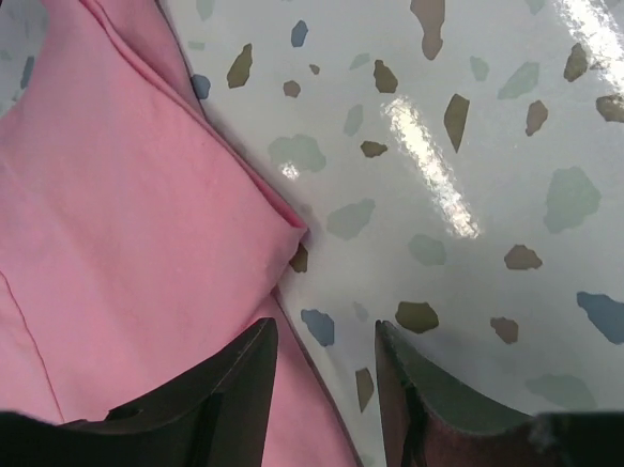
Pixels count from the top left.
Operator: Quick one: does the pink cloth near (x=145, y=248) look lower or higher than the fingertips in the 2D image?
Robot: Higher.
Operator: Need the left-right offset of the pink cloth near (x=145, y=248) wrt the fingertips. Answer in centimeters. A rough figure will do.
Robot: Left: 9 centimeters.
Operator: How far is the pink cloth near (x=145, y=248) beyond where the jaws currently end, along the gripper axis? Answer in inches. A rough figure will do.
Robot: Roughly 2 inches.
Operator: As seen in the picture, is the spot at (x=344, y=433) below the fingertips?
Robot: Yes.
